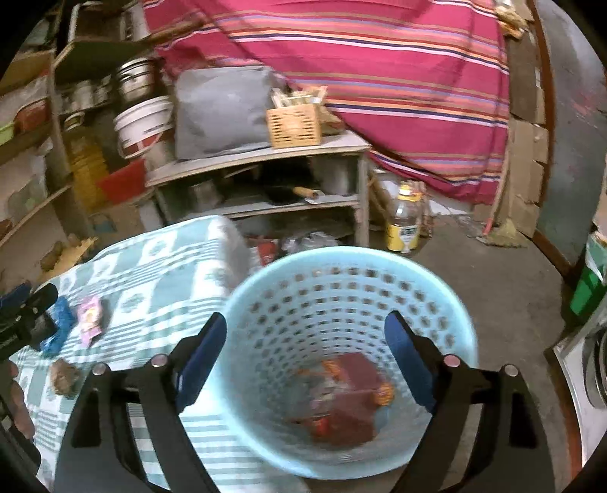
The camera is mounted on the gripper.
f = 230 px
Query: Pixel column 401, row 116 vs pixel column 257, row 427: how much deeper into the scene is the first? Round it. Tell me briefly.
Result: Close to 71 cm.
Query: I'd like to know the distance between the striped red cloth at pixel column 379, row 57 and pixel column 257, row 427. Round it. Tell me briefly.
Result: ~116 cm
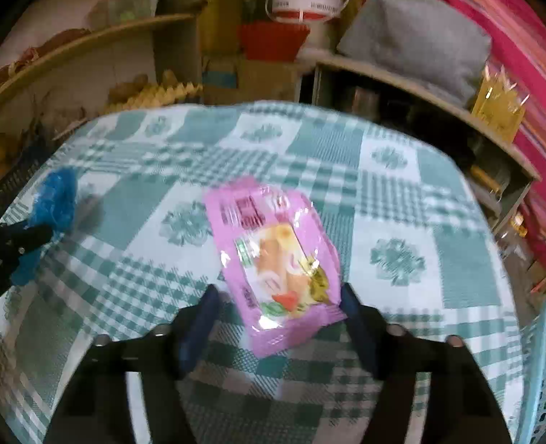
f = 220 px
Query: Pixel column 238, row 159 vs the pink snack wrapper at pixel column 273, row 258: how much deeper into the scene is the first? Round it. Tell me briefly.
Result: Close to 9 cm.
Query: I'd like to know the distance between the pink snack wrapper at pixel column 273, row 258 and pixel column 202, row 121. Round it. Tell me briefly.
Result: ~23 cm
